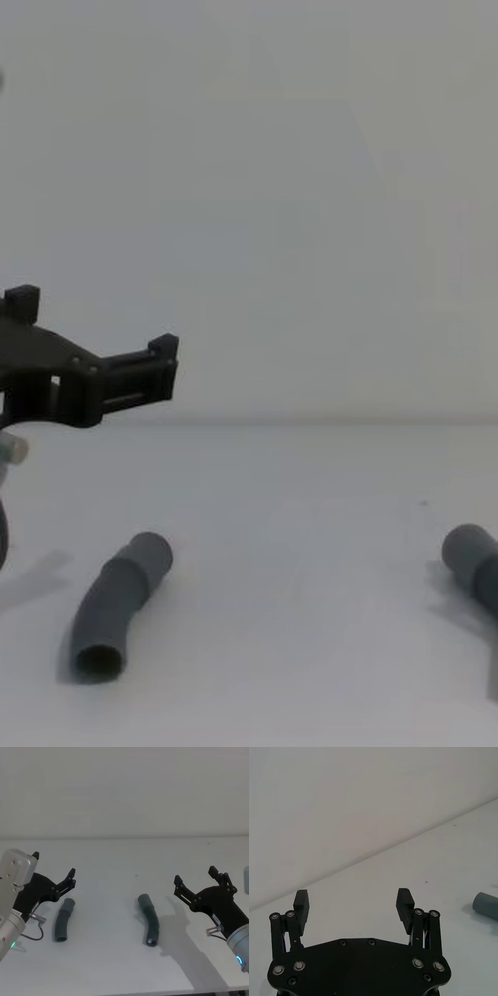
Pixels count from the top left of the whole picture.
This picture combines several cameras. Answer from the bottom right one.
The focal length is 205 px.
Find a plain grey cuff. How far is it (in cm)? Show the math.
Pixel: (491, 908)
Opposite edges: (490, 918), (497, 897)
Apparent size = √((497 - 490)² + (918 - 897)²) = 22 px
True size ≈ 3.1 cm
Depth = focal length × true size / apparent size = 205 × 3.1 / 22 = 28.9 cm
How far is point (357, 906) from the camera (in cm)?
36.1
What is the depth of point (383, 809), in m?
0.483
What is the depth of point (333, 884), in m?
0.430
